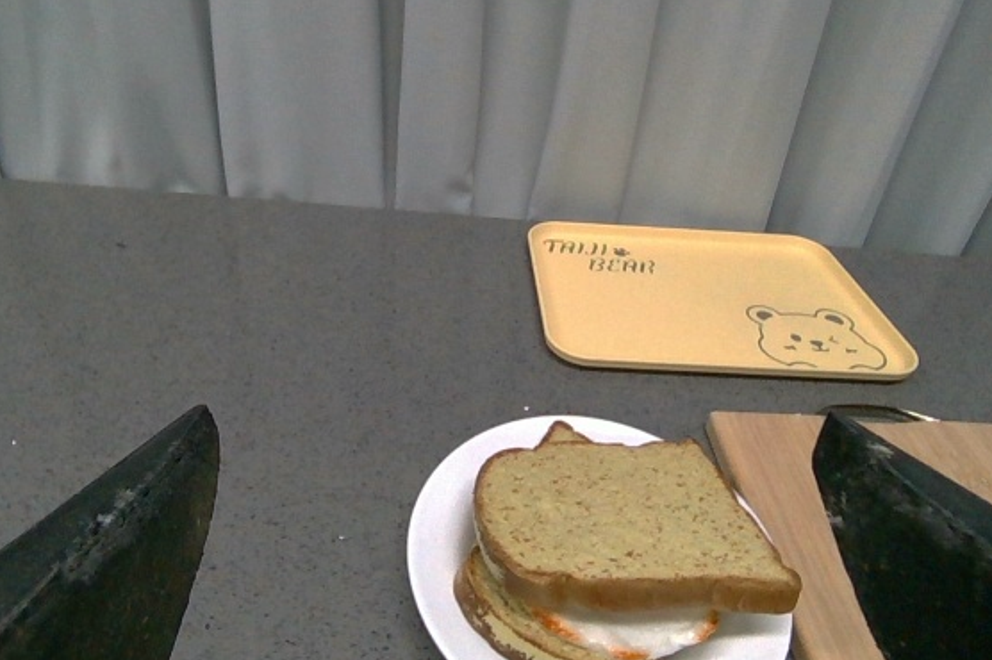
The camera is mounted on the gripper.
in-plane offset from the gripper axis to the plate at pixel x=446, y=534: Left by 0.8 cm, down by 23.2 cm.
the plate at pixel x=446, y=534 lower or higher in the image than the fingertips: Lower.
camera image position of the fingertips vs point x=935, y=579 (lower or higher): Higher.
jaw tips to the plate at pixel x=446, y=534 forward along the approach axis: 19.4 cm.
